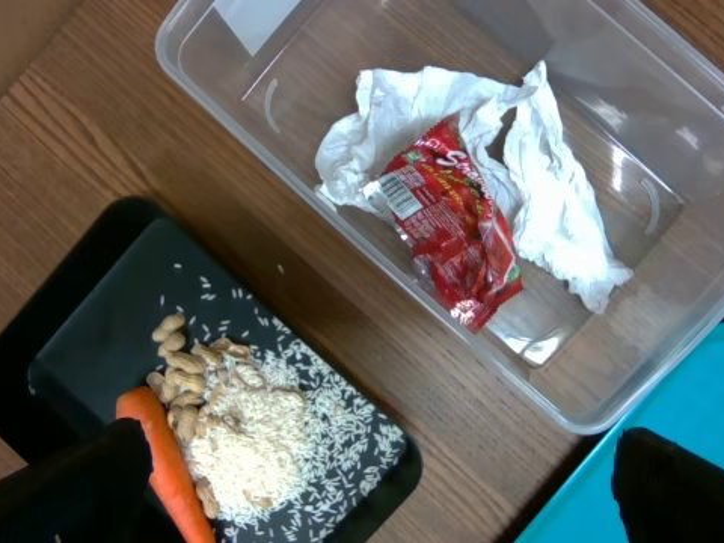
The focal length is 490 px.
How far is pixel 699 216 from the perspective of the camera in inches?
12.30

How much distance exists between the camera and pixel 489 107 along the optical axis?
312mm

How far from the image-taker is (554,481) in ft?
1.11

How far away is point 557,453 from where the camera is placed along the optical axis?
33.7cm

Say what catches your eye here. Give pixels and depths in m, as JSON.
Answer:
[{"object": "red wrapper", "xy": [457, 227], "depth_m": 0.311}, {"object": "black tray", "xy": [95, 302], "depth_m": 0.366}, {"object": "carrot", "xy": [171, 468], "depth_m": 0.340}, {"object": "crumpled white napkin", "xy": [563, 196], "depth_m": 0.310}]

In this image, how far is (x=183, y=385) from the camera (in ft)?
1.15

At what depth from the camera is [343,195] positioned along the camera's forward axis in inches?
12.10

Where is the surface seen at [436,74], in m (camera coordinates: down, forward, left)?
(-0.135, 0.333, -0.051)

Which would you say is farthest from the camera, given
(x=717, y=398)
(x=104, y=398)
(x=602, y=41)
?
(x=104, y=398)

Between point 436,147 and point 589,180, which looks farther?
point 589,180

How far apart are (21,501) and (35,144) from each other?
0.39m

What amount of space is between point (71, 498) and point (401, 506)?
0.31 m

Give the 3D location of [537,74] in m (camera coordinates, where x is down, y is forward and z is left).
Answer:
(-0.129, 0.316, -0.116)

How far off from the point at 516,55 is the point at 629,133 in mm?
94

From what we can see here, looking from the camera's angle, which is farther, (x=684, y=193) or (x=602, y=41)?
(x=684, y=193)

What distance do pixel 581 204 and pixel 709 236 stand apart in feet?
0.25

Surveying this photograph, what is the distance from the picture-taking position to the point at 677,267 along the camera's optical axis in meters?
0.33

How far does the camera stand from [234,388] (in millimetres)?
347
